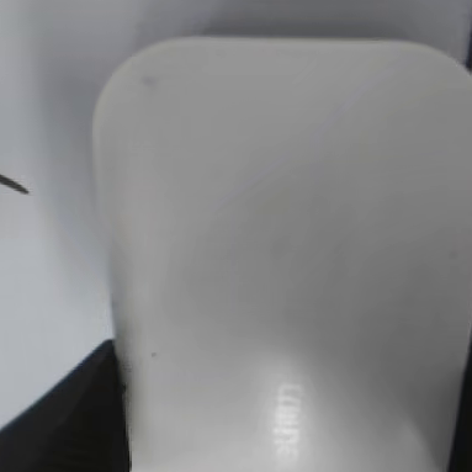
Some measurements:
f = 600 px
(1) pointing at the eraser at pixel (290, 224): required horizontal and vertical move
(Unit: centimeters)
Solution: Right 0.1 centimeters and up 3.7 centimeters
